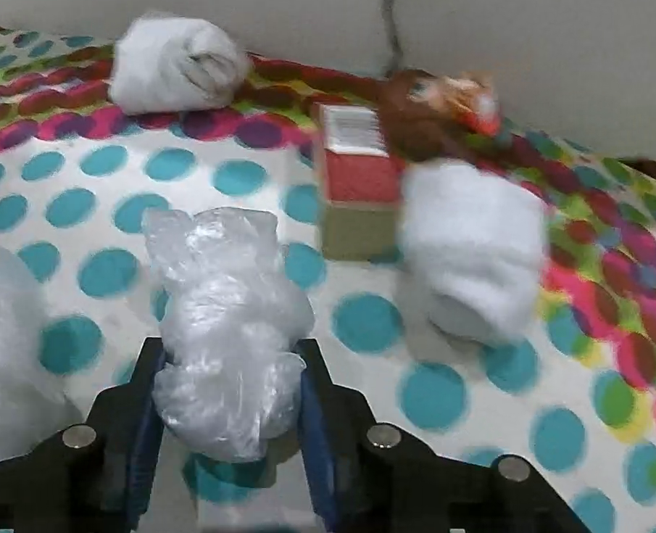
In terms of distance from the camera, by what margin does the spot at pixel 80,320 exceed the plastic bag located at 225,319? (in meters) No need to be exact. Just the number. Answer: 0.04
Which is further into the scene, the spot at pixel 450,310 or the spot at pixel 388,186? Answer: spot at pixel 388,186
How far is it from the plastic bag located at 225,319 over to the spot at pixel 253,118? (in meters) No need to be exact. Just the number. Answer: 0.15
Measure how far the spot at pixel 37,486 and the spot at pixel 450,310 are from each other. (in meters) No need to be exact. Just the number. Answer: 0.11
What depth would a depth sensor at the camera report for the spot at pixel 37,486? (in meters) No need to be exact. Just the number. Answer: 0.06
